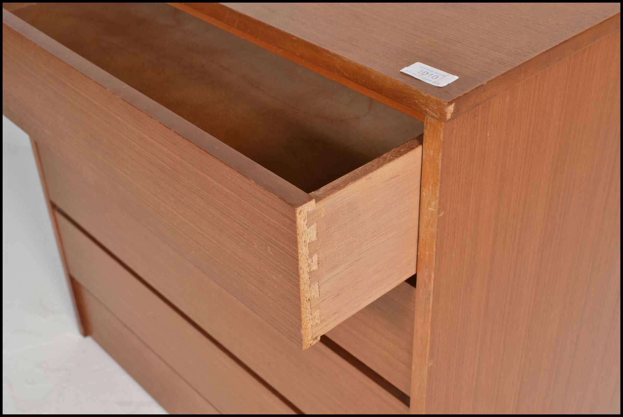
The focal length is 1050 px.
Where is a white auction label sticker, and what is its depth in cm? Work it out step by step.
Pixel: (429, 75)
Opposite edges: (403, 68), (457, 79)
Size in the image = sqrt((457 - 403)**2 + (79 - 68)**2) = 55 px
Actual size ~ 6.0 cm
Depth = focal length * actual size / size in the image = 1050 * 6.0 / 55 = 114.5 cm
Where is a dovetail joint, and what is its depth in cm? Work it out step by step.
Pixel: (306, 272)
Opposite edges: (306, 204), (311, 345)
Size in the image = sqrt((311 - 306)**2 + (345 - 204)**2) = 141 px
Actual size ~ 14.9 cm
Depth = focal length * actual size / size in the image = 1050 * 14.9 / 141 = 111.0 cm
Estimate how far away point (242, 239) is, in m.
1.166
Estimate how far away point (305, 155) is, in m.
1.389
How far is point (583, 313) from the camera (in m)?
1.621
